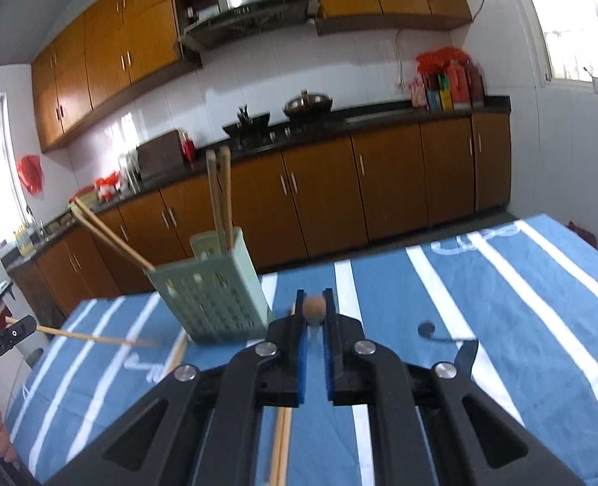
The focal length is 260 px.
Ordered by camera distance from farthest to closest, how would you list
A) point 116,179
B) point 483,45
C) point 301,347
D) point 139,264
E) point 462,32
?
point 116,179 > point 462,32 > point 483,45 > point 139,264 > point 301,347

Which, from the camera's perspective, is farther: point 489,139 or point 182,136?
point 182,136

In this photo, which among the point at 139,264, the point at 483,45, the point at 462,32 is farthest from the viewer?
the point at 462,32

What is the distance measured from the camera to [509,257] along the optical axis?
1.088 ft

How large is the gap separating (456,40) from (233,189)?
81.19 inches

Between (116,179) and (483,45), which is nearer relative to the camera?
(483,45)

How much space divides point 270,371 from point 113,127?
2.462m

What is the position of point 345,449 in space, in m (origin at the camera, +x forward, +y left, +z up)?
(0.181, -0.039, -0.190)

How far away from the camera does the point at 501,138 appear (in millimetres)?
1232

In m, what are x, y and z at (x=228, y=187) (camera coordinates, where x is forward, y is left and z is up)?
(0.213, 0.060, 0.047)

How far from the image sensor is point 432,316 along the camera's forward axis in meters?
0.294

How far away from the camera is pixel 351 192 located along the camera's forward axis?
1.416 meters

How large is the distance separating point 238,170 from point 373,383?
1.391 meters

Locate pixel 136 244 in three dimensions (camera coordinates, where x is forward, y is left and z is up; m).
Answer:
(1.511, 1.092, -0.019)

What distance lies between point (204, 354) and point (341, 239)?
129.0cm

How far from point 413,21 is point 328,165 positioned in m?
1.287

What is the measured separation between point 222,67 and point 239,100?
30.1 cm

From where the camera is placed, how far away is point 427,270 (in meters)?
0.376

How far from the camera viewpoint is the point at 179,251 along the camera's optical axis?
5.065 ft

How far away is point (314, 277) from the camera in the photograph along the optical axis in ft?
1.435

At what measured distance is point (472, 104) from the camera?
1.317 m

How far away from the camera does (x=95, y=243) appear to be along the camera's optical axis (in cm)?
150.0

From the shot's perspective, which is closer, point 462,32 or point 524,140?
point 524,140
